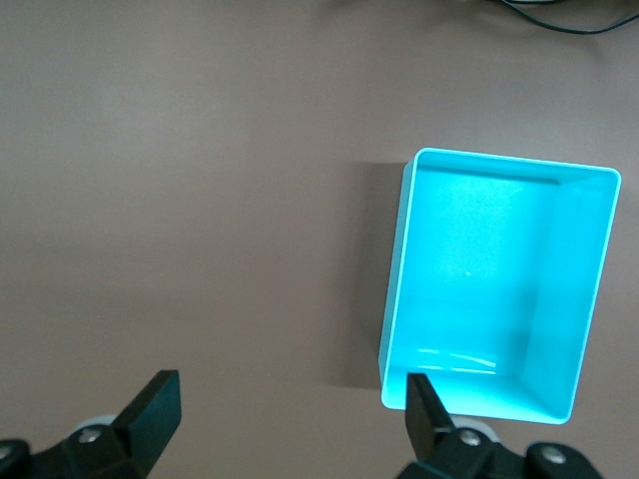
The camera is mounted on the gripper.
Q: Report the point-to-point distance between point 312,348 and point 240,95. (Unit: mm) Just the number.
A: 376
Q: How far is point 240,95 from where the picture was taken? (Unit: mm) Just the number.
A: 527
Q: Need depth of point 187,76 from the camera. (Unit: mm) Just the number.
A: 524
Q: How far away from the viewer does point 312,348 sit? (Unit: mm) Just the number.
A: 576
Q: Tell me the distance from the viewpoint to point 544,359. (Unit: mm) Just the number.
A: 515
